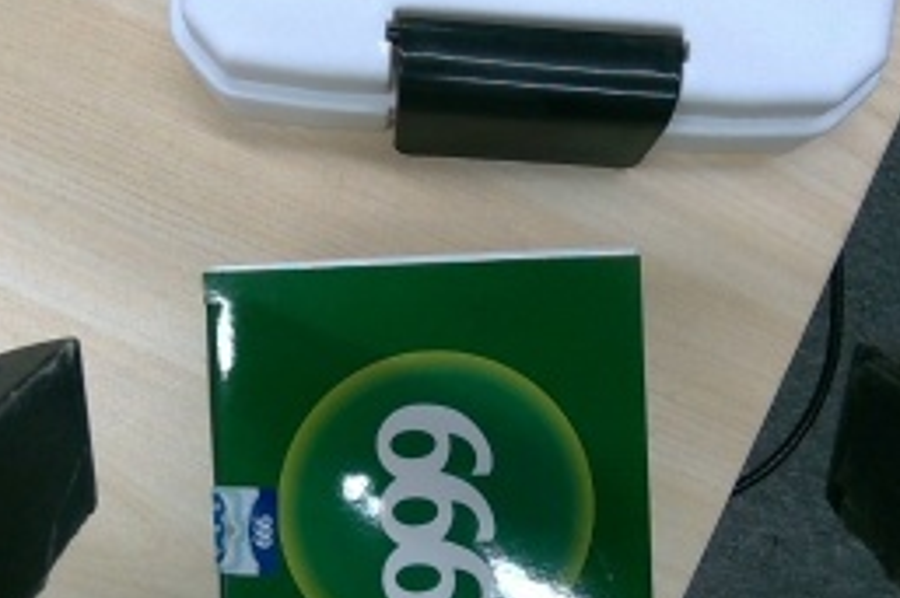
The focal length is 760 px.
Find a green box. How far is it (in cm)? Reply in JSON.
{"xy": [432, 519], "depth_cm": 13.0}
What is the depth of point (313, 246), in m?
0.205
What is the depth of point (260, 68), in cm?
18.0
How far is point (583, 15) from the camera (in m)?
0.180
